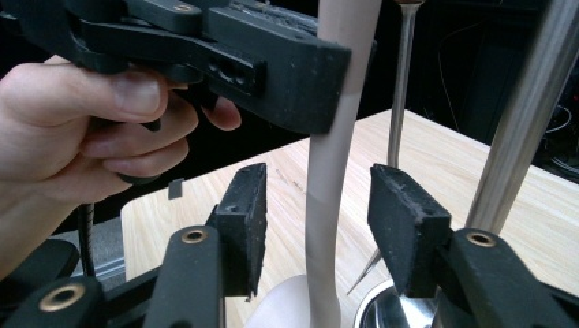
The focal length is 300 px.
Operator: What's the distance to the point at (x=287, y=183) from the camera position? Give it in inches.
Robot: approximately 18.8 inches
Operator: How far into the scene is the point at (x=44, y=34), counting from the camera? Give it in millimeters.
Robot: approximately 79 millimeters
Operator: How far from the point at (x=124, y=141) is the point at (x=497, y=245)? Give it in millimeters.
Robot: approximately 137 millimeters
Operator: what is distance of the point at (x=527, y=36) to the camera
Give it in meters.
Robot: approximately 1.061 meters
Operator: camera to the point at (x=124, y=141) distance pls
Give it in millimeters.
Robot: approximately 125 millimeters
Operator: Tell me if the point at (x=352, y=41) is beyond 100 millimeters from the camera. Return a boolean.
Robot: false
